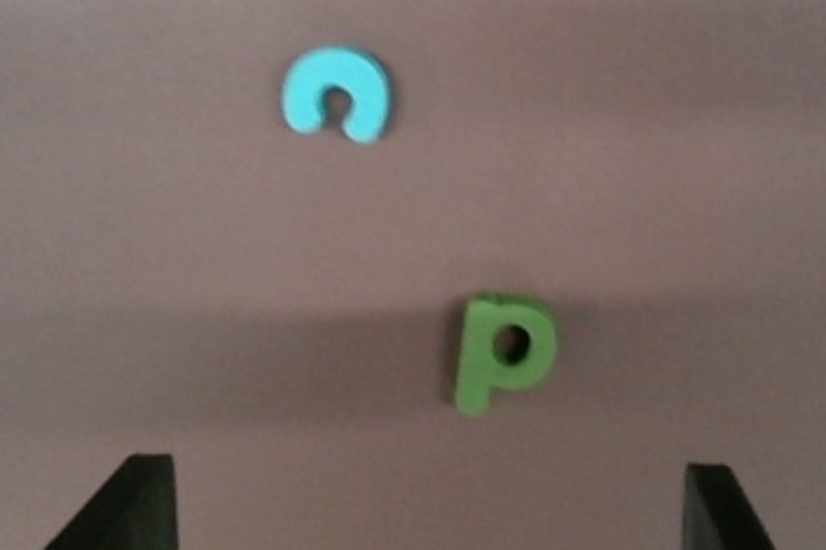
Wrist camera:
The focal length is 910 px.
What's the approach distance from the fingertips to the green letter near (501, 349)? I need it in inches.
3.1 inches or so.
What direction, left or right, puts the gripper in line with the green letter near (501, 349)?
I'd say right.
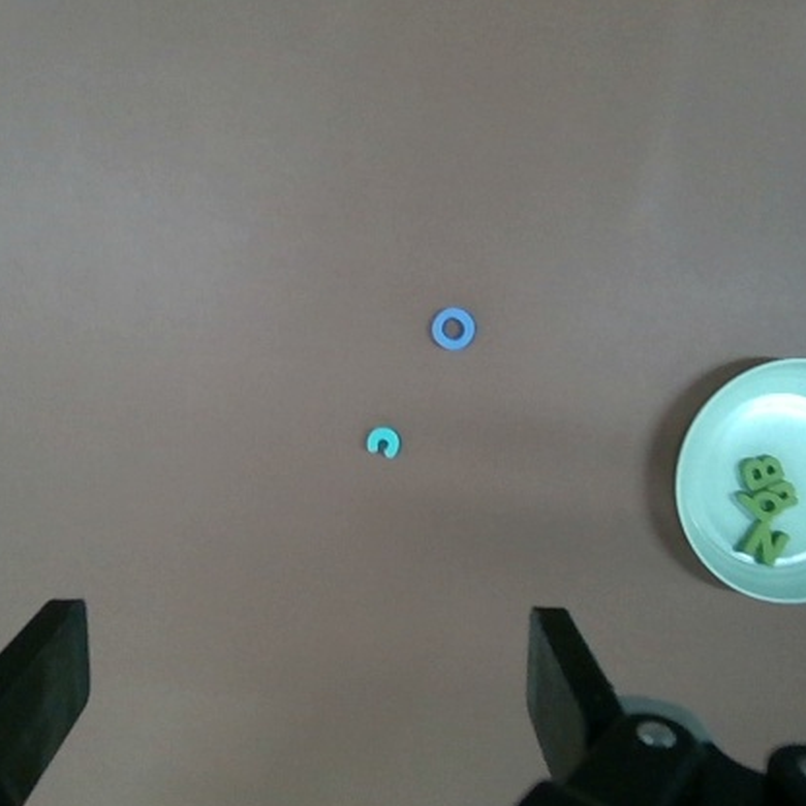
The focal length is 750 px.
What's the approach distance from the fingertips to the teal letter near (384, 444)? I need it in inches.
17.1 inches or so.
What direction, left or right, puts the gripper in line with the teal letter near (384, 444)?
I'd say right.
